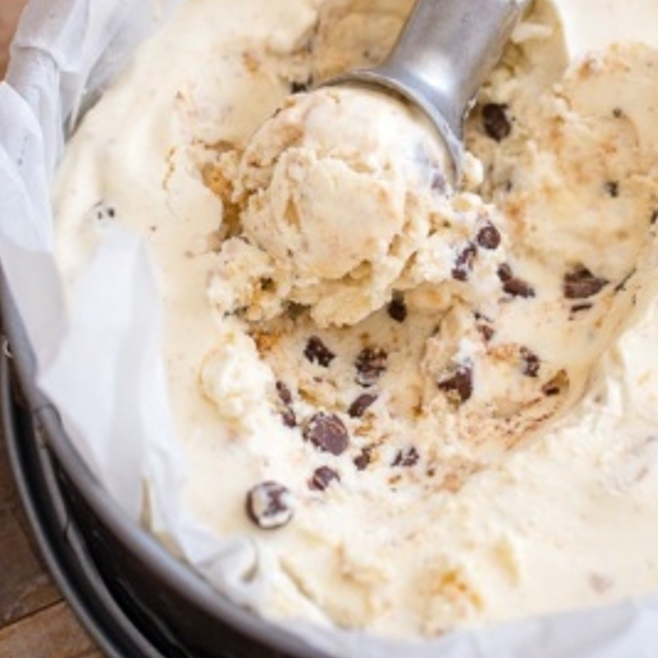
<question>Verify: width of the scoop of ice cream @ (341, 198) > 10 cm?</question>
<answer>no</answer>
